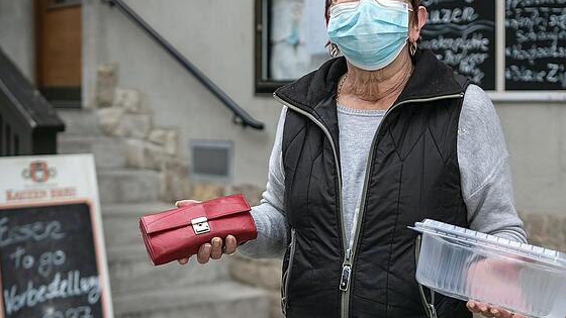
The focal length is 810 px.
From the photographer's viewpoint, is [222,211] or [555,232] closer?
[222,211]

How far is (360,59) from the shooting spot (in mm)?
1975

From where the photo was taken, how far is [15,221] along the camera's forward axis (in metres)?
3.91

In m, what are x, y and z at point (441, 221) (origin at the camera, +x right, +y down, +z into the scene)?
(0.35, 0.14, 1.83)

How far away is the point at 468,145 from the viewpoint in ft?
6.06

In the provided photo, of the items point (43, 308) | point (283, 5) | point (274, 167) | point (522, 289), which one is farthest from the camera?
point (283, 5)

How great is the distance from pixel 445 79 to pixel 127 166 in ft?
16.1

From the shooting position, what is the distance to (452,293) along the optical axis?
1762 mm

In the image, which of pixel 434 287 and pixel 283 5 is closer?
pixel 434 287

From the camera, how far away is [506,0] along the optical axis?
4.03 meters

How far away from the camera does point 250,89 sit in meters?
5.58

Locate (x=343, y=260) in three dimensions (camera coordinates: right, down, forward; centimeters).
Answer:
(14, 23, 187)

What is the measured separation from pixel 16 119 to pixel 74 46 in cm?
321

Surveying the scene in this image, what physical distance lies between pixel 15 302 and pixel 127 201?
2.30 m

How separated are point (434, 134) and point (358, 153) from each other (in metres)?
0.19

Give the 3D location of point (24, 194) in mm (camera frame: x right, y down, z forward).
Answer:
(-1280, 176, 3976)

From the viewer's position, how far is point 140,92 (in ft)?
21.2

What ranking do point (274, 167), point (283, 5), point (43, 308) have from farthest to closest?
1. point (283, 5)
2. point (43, 308)
3. point (274, 167)

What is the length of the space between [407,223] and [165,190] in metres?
4.51

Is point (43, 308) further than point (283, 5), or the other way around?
point (283, 5)

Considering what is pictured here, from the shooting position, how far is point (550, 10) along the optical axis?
3875 mm

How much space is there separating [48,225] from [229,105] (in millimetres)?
1856

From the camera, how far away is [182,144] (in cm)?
609
